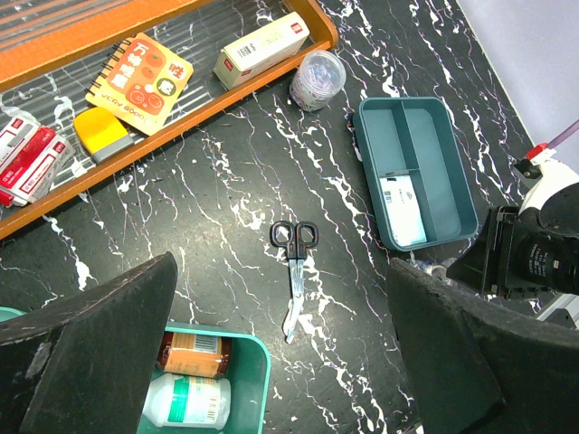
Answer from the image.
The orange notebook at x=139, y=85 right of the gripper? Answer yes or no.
No.
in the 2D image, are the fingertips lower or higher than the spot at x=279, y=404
Higher.
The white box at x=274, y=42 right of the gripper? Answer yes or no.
No.
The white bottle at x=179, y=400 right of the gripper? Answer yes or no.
No.
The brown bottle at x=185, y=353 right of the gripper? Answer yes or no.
No.
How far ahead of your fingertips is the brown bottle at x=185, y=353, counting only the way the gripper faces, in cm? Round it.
3 centimetres.
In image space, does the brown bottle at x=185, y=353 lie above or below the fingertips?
Below.
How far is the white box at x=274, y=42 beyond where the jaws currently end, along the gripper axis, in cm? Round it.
34 centimetres.
